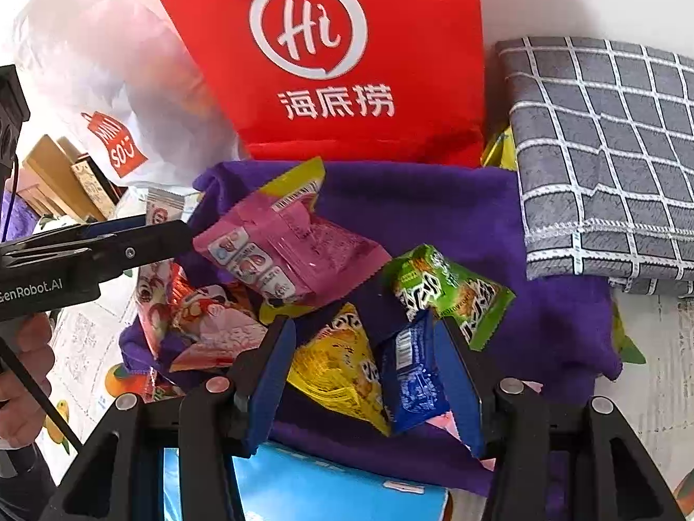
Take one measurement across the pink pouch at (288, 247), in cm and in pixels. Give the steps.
True span ~ 9.2 cm
Edge pixels: (250, 193), (328, 303)
Span in the image = sqrt((328 - 250)**2 + (303 - 193)**2) = 135 px
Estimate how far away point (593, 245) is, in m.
0.155
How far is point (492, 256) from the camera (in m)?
0.221
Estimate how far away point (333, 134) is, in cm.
26.0
